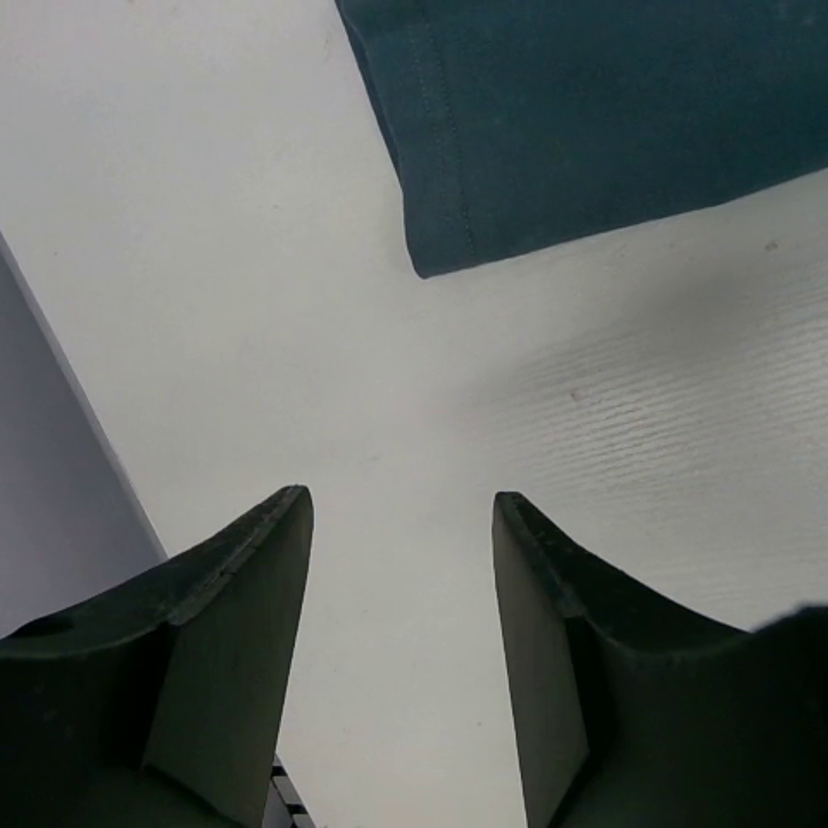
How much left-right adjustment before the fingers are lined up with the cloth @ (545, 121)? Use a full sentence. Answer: To be in line with the cloth @ (545, 121), the fingertips should slide 4.0 cm right.
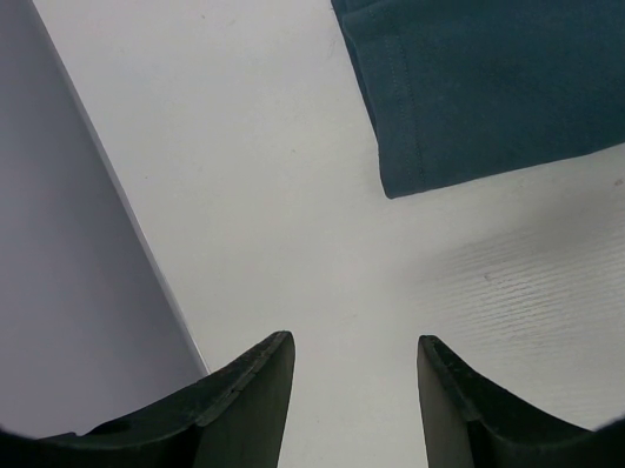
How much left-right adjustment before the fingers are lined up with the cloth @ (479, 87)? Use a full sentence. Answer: To be in line with the cloth @ (479, 87), the fingertips should slide 5.3 cm right.
